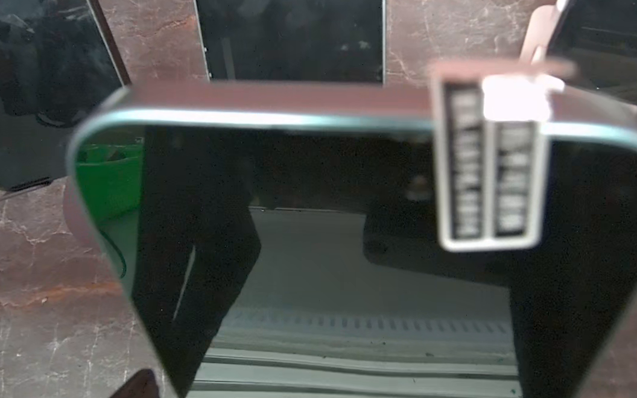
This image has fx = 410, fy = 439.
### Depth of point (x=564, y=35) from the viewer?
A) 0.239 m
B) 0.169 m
B

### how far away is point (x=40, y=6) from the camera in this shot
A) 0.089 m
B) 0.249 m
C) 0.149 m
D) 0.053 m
C

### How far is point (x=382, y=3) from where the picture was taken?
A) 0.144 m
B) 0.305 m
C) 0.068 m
A

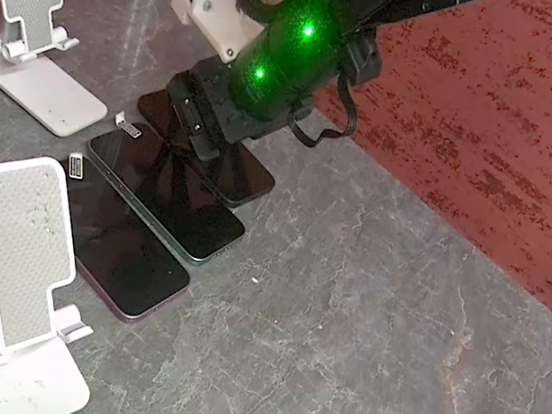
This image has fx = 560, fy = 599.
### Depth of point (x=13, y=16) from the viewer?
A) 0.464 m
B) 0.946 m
A

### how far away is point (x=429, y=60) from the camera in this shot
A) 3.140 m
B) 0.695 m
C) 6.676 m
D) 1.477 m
B

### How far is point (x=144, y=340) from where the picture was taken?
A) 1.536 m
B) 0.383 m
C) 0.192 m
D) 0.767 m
B

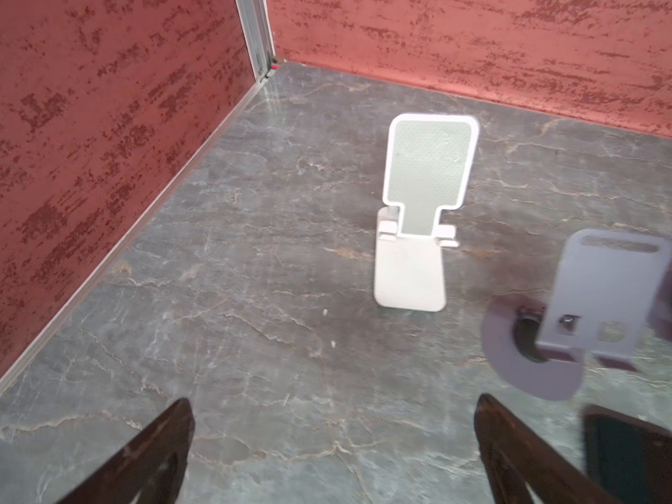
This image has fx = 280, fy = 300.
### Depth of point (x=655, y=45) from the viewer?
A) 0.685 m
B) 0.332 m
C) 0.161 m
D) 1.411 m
B

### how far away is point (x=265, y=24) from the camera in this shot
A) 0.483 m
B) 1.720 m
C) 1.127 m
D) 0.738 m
A

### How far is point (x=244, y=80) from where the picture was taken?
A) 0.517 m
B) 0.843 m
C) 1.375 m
A

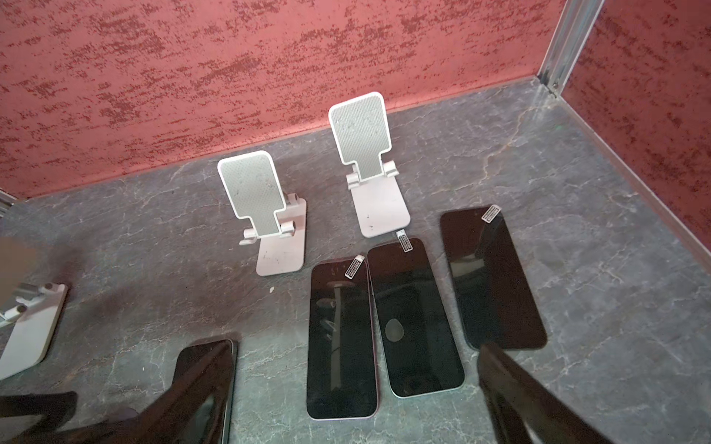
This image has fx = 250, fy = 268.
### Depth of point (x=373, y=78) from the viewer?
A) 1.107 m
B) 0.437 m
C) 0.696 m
B

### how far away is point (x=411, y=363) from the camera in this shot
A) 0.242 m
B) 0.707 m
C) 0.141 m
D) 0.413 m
A

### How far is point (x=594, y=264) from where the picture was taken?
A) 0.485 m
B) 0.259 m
B

